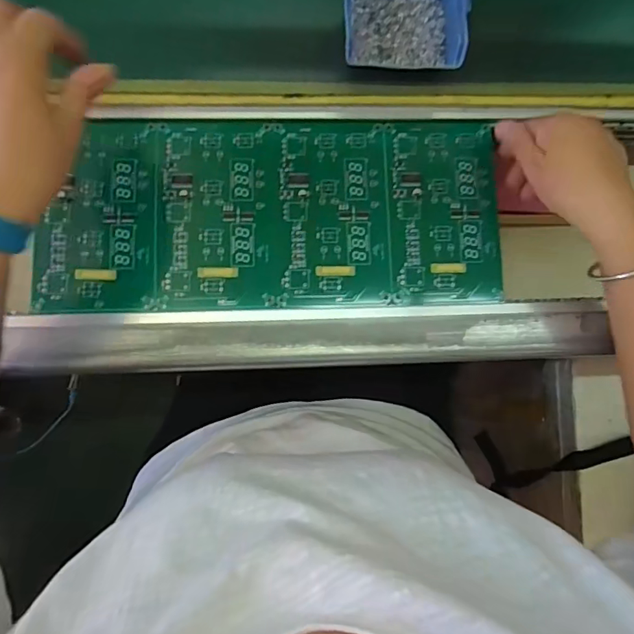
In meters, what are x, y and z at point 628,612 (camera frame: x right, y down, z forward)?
(0.153, 0.144, 0.240)

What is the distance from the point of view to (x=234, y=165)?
446mm

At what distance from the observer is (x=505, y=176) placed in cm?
46.5

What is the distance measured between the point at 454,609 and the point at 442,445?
349 mm

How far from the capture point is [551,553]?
0.905ft

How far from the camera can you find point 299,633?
0.225 meters

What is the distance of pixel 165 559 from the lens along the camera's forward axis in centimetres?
27.0

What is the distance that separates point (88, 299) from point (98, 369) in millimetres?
62

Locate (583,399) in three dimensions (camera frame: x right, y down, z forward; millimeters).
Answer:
(351, 106, 638)

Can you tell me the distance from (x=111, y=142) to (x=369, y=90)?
237 mm

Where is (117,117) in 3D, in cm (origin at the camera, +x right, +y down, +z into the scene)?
(-17.1, -17.3, 43.0)

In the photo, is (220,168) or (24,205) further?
(220,168)

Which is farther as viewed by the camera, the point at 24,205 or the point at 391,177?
the point at 391,177

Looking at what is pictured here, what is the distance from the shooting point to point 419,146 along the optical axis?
456 millimetres

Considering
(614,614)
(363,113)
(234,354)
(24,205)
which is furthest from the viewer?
(363,113)

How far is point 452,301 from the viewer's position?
0.434 m

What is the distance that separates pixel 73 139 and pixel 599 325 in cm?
42.9

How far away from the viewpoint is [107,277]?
0.430 metres

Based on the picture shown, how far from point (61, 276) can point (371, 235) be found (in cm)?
26.8

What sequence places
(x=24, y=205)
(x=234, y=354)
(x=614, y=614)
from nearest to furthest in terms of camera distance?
1. (x=614, y=614)
2. (x=24, y=205)
3. (x=234, y=354)

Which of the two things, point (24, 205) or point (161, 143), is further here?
point (161, 143)

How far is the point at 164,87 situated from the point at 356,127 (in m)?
0.174

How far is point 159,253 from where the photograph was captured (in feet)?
1.419
